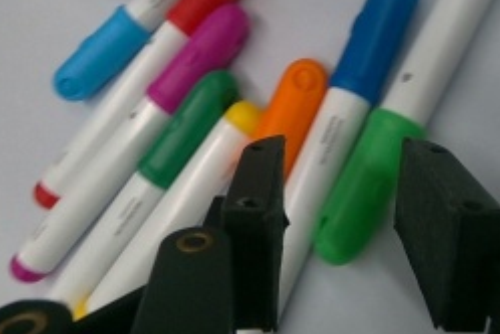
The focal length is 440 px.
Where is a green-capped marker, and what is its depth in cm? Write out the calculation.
Location: (366, 190)
Edge pixels: (403, 63), (445, 85)
Apparent span = √((445 − 403)² + (85 − 63)²) = 47 px
Physical span ≈ 1.5 cm
Distance = focal length × physical span ÷ apparent span = 440 × 1.5 ÷ 47 = 14.0 cm
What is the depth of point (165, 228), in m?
0.151
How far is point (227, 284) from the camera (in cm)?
6.0
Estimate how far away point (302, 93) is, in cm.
14.4
